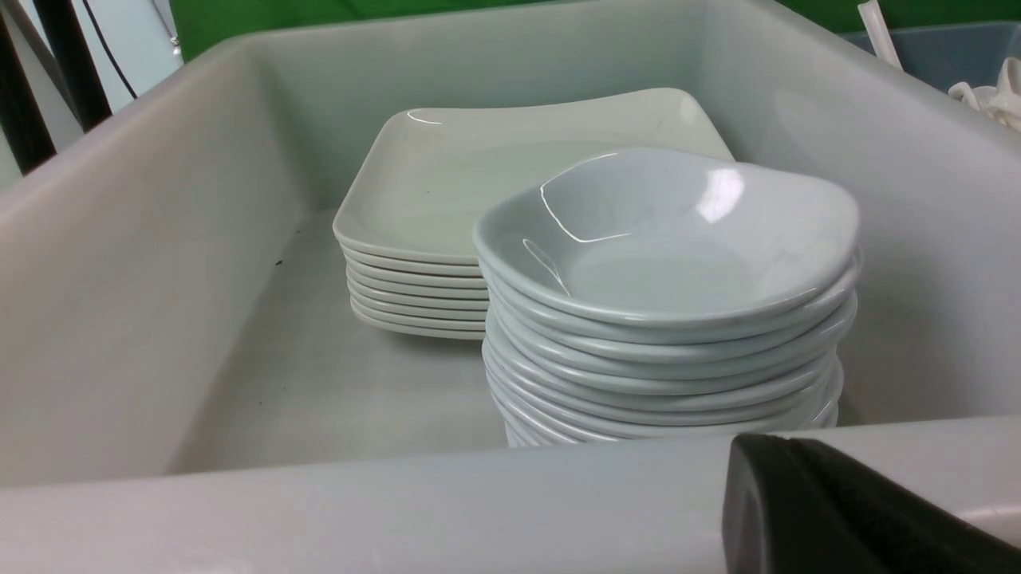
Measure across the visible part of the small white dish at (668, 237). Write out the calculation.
True size ≈ 13.1 cm
Edges: (478, 222), (852, 256)
Size in pixels = √((852 − 478)² + (256 − 222)²) = 376 px
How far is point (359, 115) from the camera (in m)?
0.588
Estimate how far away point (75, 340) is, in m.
0.310
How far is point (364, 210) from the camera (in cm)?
44.6
